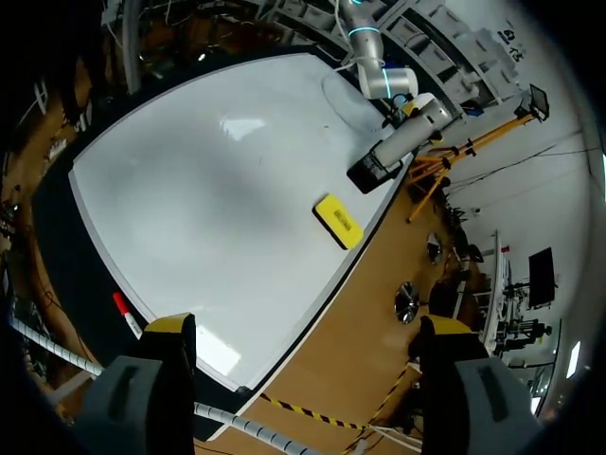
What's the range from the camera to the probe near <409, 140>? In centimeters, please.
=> 30.2 centimetres
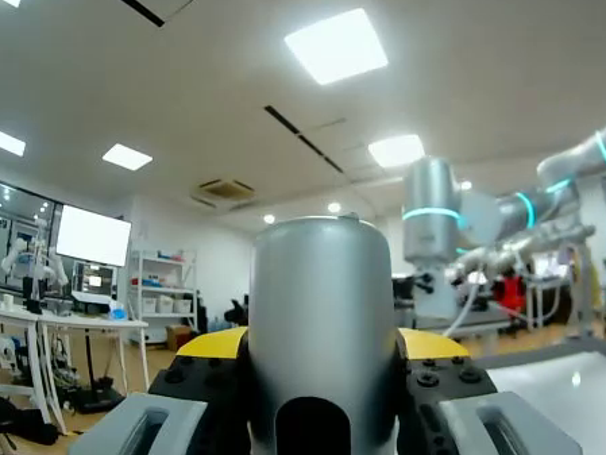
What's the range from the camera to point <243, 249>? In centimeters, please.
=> 593.0 centimetres
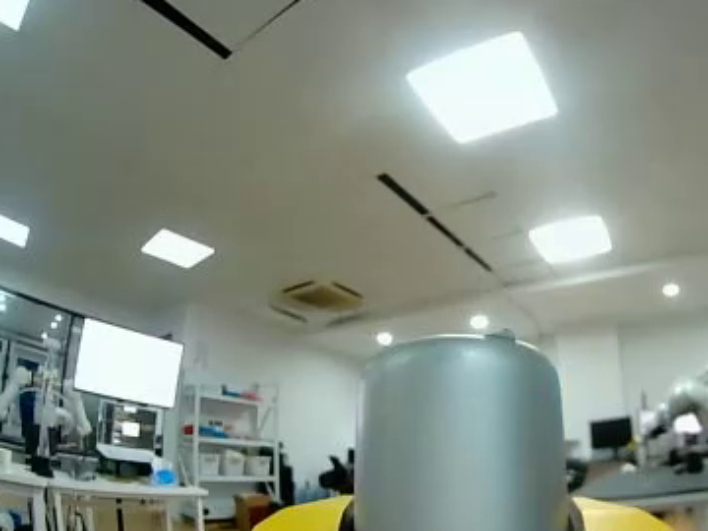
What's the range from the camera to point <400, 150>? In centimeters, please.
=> 246.8 centimetres
